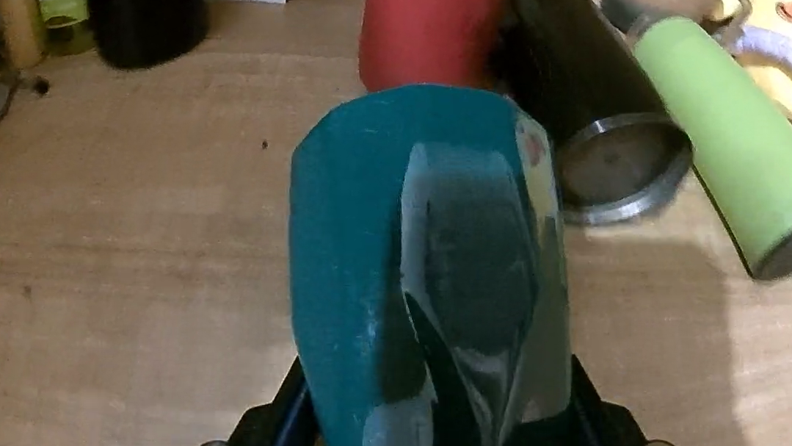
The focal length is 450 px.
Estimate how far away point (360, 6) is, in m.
0.26
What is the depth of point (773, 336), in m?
0.18
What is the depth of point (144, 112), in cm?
16.9
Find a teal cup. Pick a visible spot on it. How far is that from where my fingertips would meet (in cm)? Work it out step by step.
Where the fingertips would meet: at (437, 369), depth ≈ 13.1 cm
Teal cup: at (430, 290), depth ≈ 7.9 cm
Forward = object depth − fingertip depth = 7.9 − 13.1 = -5.2 cm
Right of the fingertips ≈ -0.1 cm
Down from the fingertips ≈ -2.8 cm
Total distance = √(forward² + right² + down²) = √((-5.2)² + (-0.1)² + (-2.8)²) = 5.9 cm
